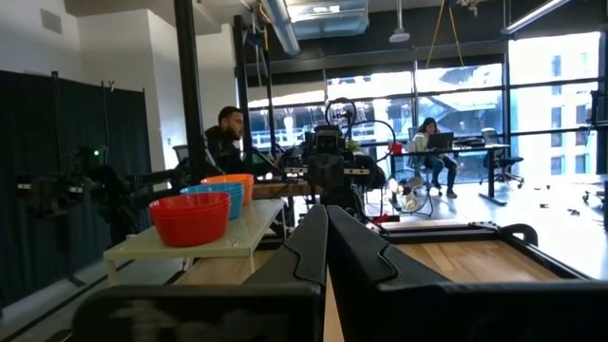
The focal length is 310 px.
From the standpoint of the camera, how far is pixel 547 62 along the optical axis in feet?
14.271

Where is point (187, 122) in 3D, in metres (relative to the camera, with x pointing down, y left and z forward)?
(-0.119, 0.284, 0.768)

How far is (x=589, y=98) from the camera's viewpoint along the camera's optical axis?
14.233ft

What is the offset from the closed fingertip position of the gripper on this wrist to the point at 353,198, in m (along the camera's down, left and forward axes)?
(0.047, -0.110, 0.616)

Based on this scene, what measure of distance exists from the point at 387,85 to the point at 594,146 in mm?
3024

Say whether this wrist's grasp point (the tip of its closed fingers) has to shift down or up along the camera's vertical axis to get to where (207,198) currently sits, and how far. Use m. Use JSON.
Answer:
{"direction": "down", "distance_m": 0.028}

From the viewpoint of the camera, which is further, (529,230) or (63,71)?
(63,71)

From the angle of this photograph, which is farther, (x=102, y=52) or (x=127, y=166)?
(x=102, y=52)

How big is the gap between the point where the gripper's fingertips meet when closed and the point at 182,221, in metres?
0.358

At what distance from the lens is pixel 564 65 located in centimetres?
432.4

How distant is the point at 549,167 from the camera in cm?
446.2

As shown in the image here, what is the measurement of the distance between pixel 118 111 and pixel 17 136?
1008mm

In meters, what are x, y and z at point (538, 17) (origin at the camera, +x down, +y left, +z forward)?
(-1.998, -3.100, 4.021)

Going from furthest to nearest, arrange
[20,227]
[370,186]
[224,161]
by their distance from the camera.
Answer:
[20,227]
[224,161]
[370,186]

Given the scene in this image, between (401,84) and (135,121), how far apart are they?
11.877 feet

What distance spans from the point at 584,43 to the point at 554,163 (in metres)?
1.703

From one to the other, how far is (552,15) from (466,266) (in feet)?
17.575

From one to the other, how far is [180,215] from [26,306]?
9.492 ft

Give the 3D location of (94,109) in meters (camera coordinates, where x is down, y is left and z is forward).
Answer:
(-0.573, 1.975, 2.923)

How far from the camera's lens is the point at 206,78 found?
14.910 ft

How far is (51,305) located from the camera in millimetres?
2312

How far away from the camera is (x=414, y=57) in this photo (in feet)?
14.961

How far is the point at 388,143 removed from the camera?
449.7 centimetres

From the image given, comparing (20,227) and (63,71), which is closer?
(20,227)

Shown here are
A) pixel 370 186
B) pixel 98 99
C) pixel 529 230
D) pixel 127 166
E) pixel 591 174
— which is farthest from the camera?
pixel 591 174

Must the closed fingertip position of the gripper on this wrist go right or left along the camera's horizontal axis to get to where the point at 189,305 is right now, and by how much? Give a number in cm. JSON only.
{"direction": "left", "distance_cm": 2.3}

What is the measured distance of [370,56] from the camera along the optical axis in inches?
182.14
